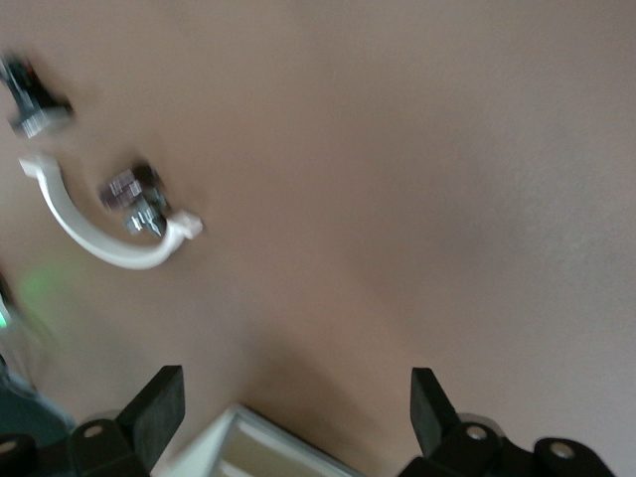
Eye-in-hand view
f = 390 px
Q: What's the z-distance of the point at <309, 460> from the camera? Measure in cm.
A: 60.6
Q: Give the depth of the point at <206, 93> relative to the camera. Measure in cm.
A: 33.3
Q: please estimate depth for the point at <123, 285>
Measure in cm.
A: 50.1
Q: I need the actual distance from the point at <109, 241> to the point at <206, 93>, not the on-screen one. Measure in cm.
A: 23.4
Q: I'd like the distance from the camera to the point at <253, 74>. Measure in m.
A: 0.314
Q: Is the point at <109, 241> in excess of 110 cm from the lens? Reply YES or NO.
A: NO
